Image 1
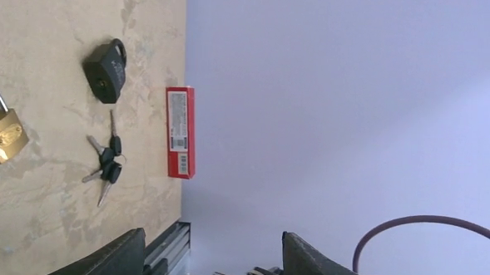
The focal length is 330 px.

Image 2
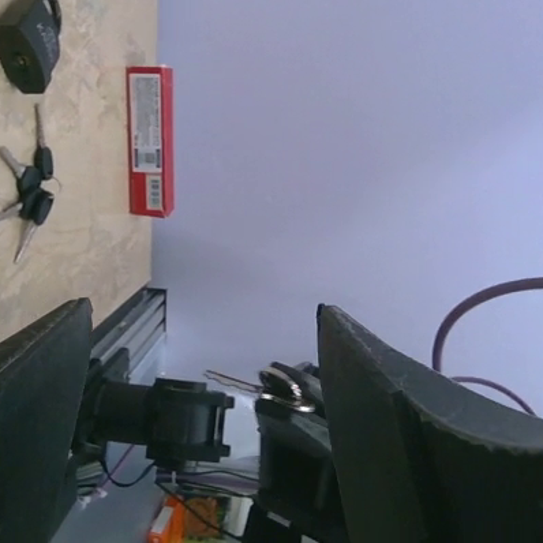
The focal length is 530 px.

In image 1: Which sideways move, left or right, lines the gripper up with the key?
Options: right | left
left
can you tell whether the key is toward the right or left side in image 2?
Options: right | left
left
